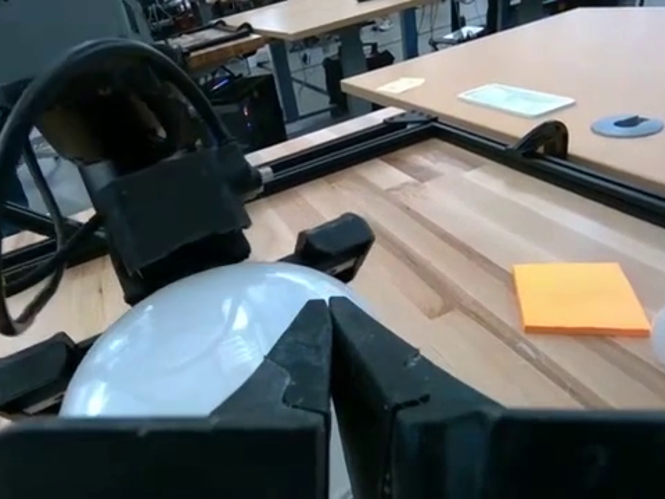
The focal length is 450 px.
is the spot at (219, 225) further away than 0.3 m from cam No
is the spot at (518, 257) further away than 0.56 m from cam No
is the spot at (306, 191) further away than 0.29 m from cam Yes
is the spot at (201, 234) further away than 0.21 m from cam No
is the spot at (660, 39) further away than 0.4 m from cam Yes
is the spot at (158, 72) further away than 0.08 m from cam Yes
